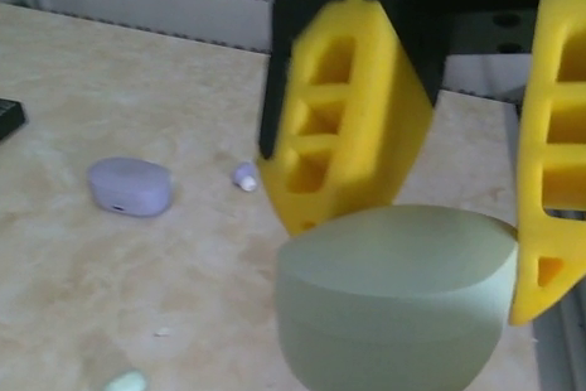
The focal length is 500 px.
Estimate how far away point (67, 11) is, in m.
0.745
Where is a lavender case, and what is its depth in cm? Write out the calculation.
Pixel: (129, 187)
Endpoints: (90, 187), (172, 187)
Apparent size = 172 - 90 = 82 px
Real size ≈ 5.6 cm
Depth = focal length × real size / apparent size = 500 × 5.6 / 82 = 34.1 cm
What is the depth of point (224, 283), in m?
0.318
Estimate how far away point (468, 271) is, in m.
0.078
